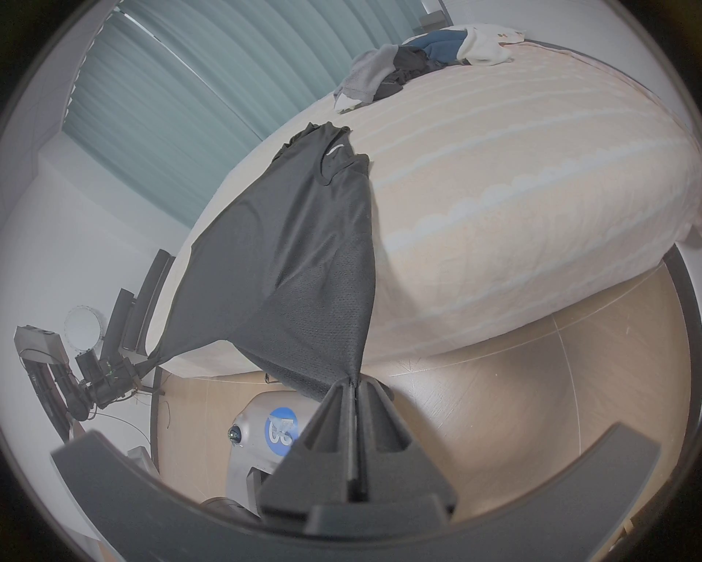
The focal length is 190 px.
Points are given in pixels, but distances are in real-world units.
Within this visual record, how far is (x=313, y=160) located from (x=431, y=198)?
0.766 ft

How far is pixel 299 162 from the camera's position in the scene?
319 mm

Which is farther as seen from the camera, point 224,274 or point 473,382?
point 473,382

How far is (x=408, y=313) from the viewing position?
15.7 centimetres

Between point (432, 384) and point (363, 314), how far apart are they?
1.395 feet

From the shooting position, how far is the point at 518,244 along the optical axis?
0.11 m

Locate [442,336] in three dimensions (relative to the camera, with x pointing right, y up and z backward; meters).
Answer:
(0.099, -0.061, -0.189)

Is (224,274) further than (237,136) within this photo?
No

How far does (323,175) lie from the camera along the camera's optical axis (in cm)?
23.4

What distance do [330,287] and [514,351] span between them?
1.622 ft

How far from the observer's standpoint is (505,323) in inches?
7.21

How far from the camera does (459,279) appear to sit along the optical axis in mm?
133

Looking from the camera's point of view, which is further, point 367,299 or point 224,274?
point 224,274

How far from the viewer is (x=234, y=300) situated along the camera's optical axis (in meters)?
0.25

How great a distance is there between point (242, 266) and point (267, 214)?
93 millimetres

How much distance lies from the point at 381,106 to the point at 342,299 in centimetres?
42.0

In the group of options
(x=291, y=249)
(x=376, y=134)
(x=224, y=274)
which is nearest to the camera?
(x=291, y=249)

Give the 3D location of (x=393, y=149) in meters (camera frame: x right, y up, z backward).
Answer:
(0.053, 0.161, -0.202)

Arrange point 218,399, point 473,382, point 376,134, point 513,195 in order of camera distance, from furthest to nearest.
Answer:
point 218,399 → point 473,382 → point 376,134 → point 513,195

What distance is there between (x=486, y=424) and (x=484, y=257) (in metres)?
0.46

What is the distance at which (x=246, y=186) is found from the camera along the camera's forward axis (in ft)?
1.71

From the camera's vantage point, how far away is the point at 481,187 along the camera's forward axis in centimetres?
12.1

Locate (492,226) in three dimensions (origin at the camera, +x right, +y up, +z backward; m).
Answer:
(0.103, 0.039, -0.115)
